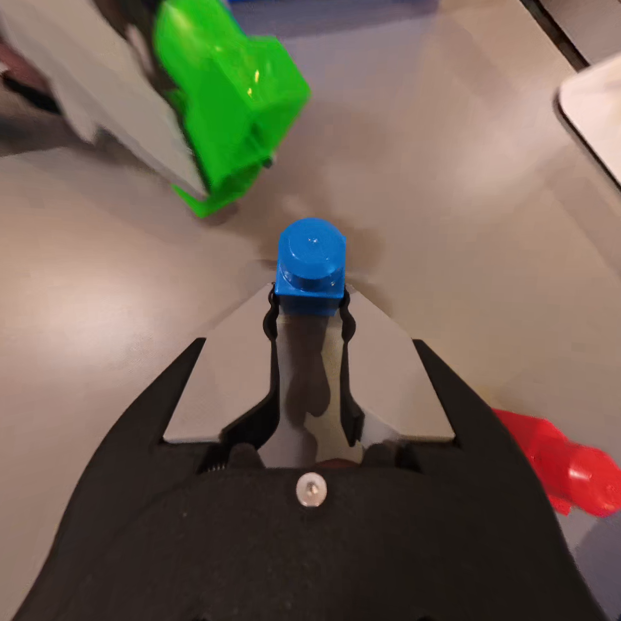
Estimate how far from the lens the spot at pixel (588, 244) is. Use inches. 8.0 inches
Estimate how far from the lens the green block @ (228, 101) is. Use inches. 3.0 inches
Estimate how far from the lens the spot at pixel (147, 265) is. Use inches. 6.3 inches
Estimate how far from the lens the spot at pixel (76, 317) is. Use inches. 5.9 inches
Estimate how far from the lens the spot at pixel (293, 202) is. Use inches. 7.1 inches
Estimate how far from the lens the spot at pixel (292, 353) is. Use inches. 6.3 inches
